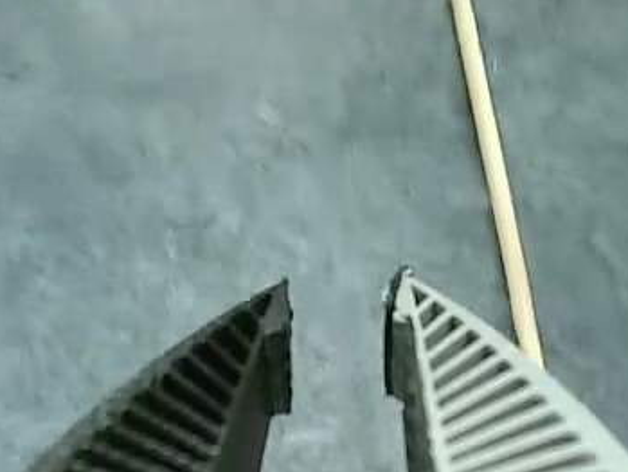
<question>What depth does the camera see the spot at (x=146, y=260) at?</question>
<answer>approximately 9.2 inches</answer>
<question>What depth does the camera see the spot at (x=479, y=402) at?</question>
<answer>approximately 4.0 inches</answer>
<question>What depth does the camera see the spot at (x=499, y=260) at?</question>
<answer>approximately 8.8 inches</answer>
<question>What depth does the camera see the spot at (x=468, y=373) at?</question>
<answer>approximately 4.2 inches</answer>
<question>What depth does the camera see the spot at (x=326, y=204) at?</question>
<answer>approximately 9.1 inches</answer>
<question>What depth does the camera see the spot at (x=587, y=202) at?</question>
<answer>approximately 8.8 inches</answer>
